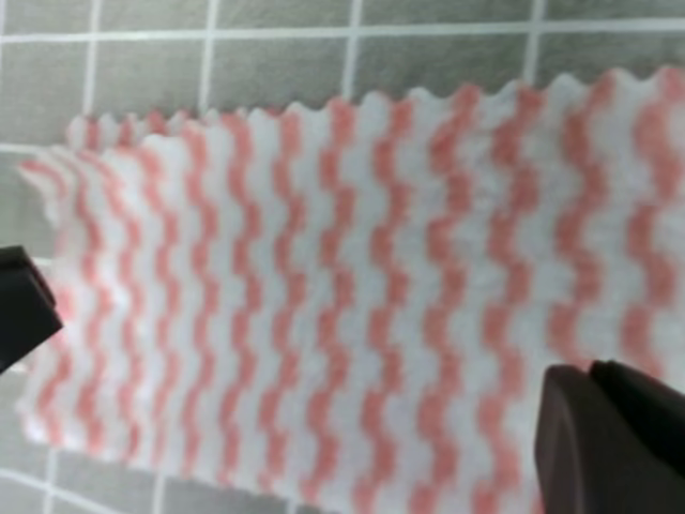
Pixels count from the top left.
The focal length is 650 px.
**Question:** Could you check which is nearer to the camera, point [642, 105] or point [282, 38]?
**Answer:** Point [642, 105]

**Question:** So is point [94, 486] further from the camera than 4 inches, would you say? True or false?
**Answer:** True

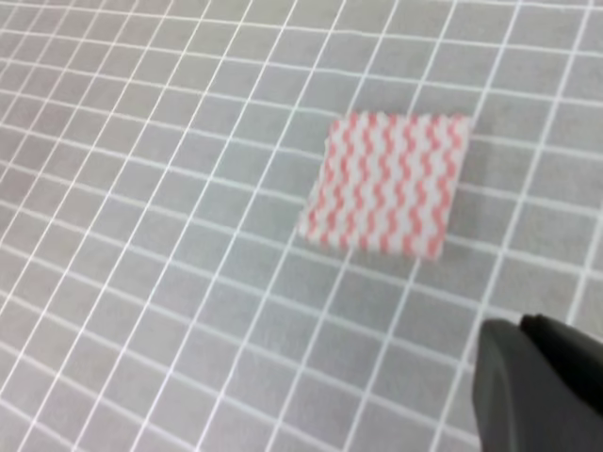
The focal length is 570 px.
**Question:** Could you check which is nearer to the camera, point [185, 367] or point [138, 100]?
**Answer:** Point [185, 367]

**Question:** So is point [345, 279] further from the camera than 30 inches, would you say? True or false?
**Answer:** False

